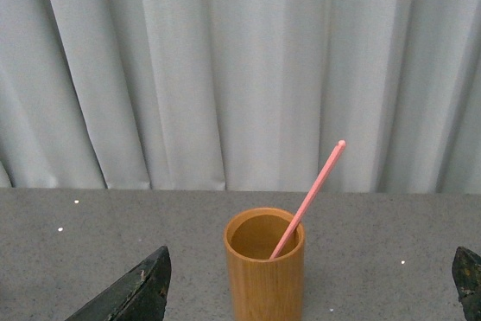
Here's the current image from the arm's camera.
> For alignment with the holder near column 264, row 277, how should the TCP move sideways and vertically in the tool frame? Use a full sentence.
The horizontal and vertical correction to target the holder is 2 centimetres left and 17 centimetres down.
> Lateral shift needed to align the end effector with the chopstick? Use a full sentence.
The left/right gap between the gripper fingers and the chopstick measures 2 centimetres right.
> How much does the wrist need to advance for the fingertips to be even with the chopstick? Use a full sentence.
To be level with the chopstick, the gripper must still advance 21 centimetres.
